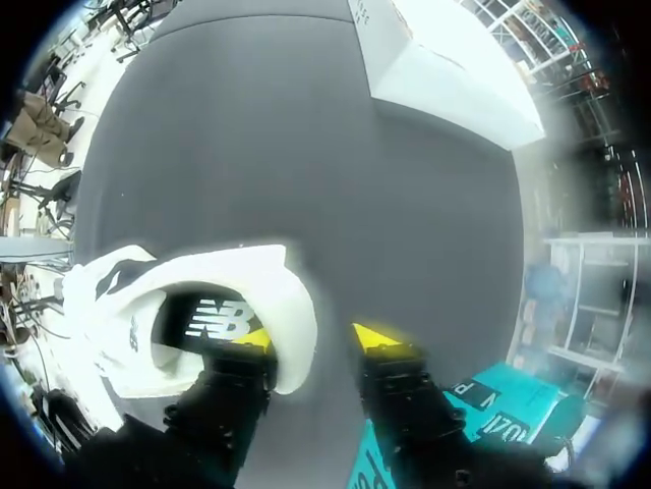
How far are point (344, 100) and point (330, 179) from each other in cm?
10.1

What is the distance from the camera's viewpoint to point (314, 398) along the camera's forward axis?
194mm

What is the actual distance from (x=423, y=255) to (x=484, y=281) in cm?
12.5

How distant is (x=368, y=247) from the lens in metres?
0.201

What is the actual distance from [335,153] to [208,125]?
0.137m

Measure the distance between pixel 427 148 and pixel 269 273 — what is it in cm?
22.8

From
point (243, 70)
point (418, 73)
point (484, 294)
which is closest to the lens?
point (418, 73)

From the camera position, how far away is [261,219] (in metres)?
0.186

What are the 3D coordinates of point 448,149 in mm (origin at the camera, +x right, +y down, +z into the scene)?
(165, -125, 219)

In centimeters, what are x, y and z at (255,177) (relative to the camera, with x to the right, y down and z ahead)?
(-5.8, -6.3, 18.5)

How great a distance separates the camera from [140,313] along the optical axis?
9.0 centimetres

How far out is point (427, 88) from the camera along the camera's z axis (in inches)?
6.55

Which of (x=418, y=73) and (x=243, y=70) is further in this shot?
(x=243, y=70)

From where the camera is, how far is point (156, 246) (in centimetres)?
16.9

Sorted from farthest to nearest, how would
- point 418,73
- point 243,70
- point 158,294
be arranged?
point 243,70
point 418,73
point 158,294

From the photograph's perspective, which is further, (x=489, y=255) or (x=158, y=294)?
(x=489, y=255)

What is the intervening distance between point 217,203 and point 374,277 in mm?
165

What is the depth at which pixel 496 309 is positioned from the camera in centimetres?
23.7

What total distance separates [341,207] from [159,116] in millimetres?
241

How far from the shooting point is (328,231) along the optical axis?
195mm

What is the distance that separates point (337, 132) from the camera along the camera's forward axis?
19.6 cm

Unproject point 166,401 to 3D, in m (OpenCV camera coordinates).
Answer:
(-0.192, 0.194, 0.164)

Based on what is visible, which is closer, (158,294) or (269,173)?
(158,294)
